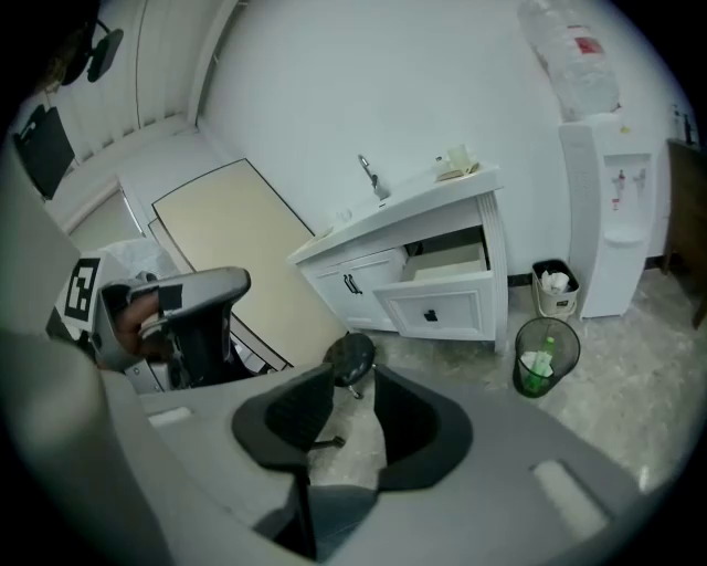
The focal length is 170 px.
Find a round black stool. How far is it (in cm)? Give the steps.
Location: (348, 356)
Edge pixels: (339, 386), (360, 332)
Size in the image = √((360 − 339)² + (386 − 332)²) = 58 px
Physical size ≈ 31.9 cm
Distance = focal length × physical size ÷ size in the image = 170 × 31.9 ÷ 58 = 93.5 cm
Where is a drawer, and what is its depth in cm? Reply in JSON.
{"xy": [436, 311], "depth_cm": 38.2}
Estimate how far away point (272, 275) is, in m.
1.127
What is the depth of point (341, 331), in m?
1.318
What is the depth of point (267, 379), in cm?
7.8
